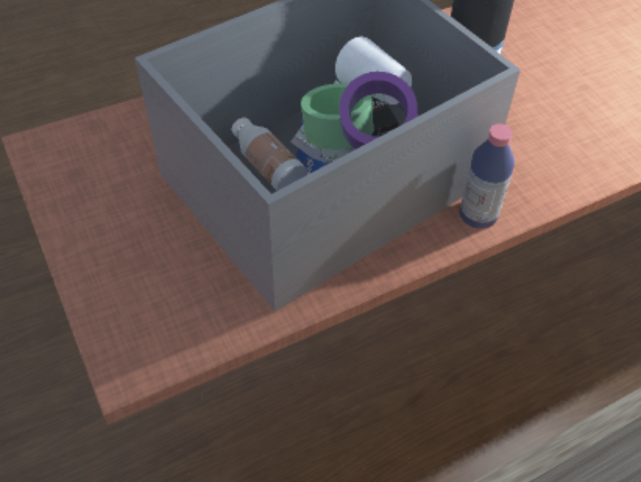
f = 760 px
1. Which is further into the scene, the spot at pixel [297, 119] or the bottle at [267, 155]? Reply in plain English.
The spot at pixel [297, 119], it's more distant.
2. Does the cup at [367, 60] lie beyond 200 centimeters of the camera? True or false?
false
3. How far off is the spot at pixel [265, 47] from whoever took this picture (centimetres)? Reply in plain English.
The depth is 110.0 centimeters.
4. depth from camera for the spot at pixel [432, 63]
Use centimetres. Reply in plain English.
112.6 centimeters.
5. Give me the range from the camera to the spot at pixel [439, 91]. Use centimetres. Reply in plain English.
114.6 centimeters from the camera.
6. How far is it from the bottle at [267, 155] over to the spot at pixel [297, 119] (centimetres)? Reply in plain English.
About 19.1 centimeters, straight-line.
